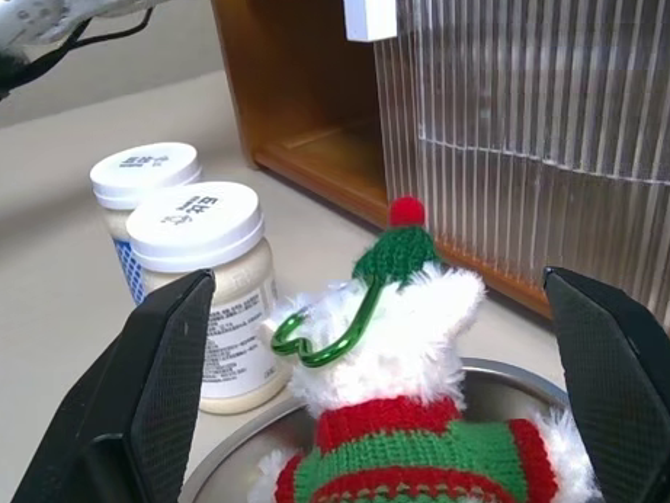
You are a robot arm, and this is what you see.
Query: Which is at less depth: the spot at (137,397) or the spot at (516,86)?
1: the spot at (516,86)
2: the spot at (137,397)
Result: 2
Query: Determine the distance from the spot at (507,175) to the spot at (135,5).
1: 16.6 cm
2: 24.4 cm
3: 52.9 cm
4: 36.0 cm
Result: 2
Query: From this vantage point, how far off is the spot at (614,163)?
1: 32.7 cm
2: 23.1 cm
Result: 2
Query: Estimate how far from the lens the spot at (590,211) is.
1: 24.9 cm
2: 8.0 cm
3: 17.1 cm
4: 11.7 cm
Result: 1
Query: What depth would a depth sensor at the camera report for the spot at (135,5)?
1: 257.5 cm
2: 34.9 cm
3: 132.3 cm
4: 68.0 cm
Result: 2
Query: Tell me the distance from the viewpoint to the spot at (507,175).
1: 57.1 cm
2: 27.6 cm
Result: 2
